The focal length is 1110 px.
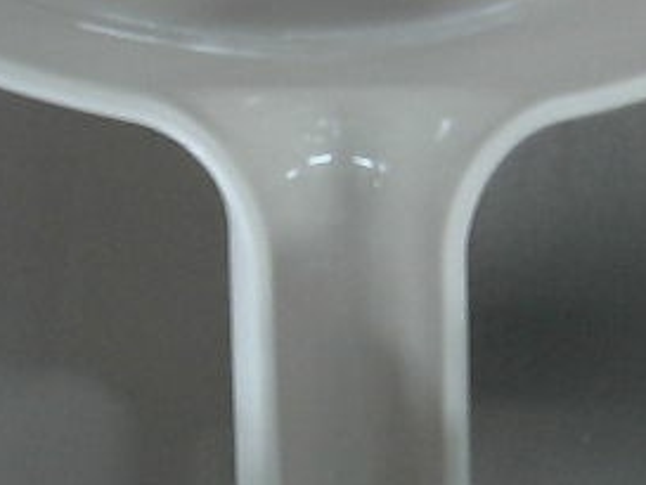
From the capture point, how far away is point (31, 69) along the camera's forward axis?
14.3cm

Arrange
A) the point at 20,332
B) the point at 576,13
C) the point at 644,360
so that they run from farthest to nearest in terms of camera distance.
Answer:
the point at 644,360
the point at 20,332
the point at 576,13

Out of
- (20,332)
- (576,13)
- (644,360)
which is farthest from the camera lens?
(644,360)

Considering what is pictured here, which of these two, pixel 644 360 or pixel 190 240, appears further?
pixel 644 360

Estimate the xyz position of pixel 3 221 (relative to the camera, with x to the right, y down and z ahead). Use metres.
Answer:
(-0.059, -0.004, 0.202)

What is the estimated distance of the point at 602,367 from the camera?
0.227 meters

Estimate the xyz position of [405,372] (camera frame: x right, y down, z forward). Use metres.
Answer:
(0.011, 0.017, 0.147)

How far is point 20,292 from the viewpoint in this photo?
205 millimetres

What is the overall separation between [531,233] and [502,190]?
10 millimetres

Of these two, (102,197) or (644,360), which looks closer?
(102,197)

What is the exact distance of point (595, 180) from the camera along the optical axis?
220mm

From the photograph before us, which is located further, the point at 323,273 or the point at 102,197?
the point at 102,197

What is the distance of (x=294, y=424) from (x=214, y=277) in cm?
6.7

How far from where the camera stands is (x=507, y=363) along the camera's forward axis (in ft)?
0.733

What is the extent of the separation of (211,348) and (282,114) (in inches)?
3.00

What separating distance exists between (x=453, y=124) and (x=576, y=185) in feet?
0.256

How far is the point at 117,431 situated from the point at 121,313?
24 millimetres

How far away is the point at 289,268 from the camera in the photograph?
0.147 meters

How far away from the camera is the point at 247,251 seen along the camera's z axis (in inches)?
5.77

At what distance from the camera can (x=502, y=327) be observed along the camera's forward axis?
22.2 centimetres

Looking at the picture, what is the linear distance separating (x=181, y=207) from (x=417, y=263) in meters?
0.072

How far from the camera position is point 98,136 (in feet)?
0.663

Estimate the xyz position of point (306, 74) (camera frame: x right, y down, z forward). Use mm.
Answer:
(-2, -24, 162)
